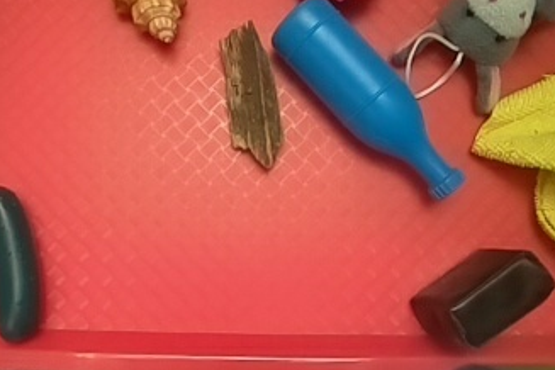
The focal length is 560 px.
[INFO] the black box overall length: 0.058 m
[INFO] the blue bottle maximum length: 0.112 m
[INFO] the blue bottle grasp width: 0.033 m
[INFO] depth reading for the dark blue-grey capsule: 0.261 m
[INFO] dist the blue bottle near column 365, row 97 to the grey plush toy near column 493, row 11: 0.069 m
